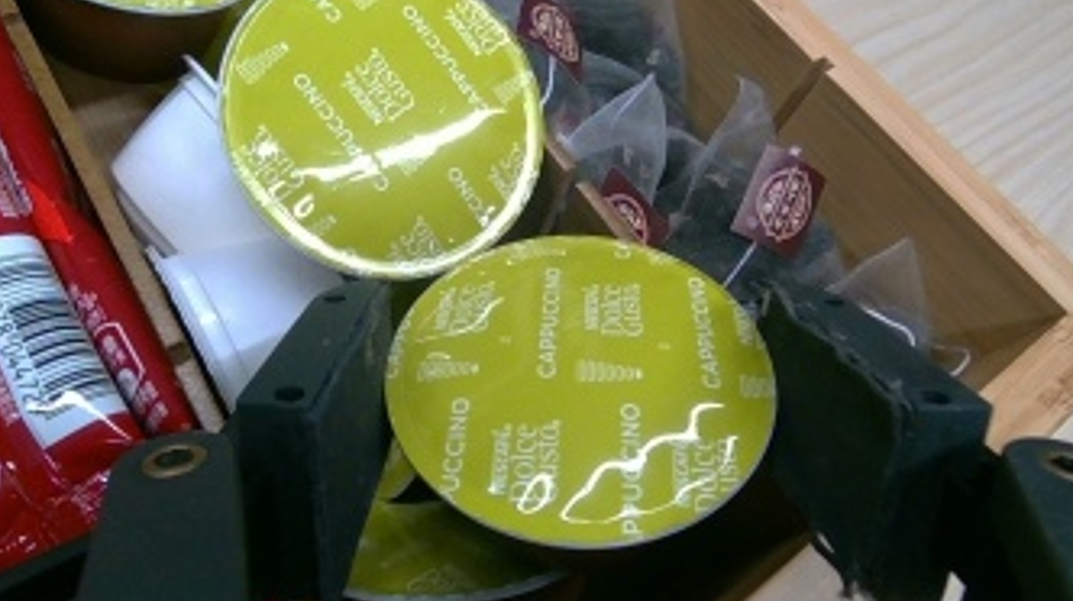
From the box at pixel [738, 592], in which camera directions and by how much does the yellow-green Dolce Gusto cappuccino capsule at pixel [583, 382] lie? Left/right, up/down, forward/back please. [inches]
left by 0.9, then up by 1.3, then back by 0.7

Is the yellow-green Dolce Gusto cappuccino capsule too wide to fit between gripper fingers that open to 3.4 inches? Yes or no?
No.

